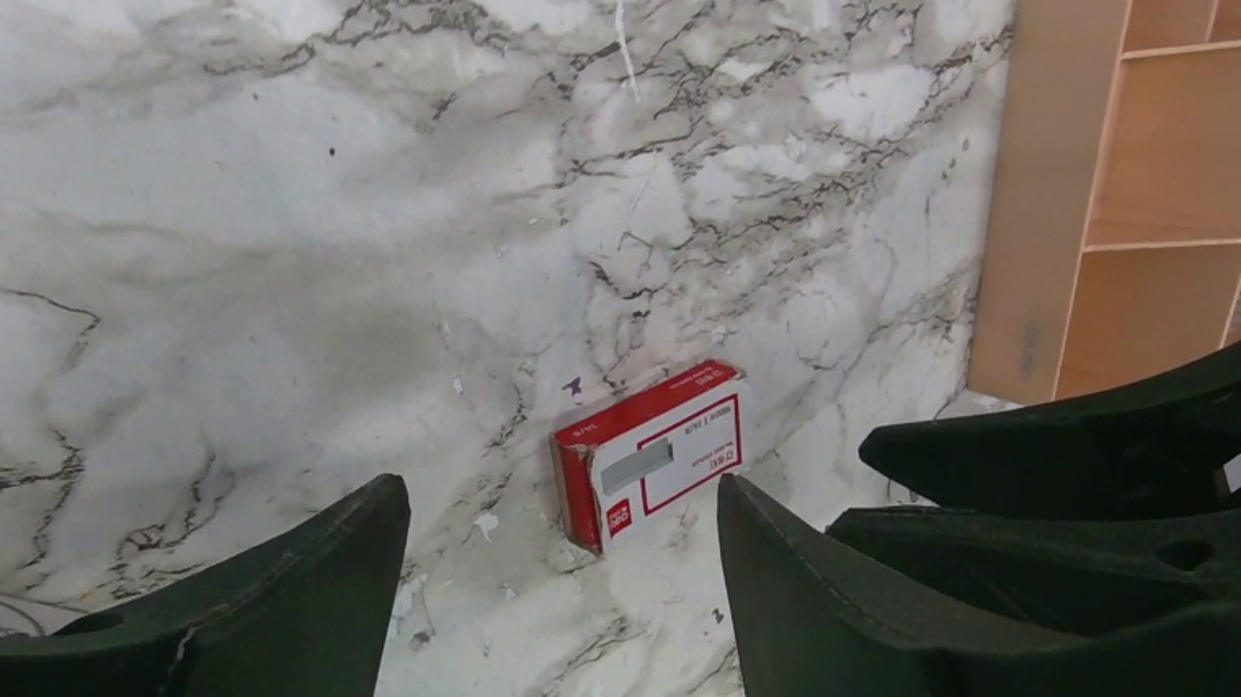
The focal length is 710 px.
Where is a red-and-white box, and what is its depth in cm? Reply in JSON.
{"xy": [647, 449], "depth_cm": 21.3}
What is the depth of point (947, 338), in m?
0.351
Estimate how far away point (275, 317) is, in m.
0.151
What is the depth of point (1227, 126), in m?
0.306
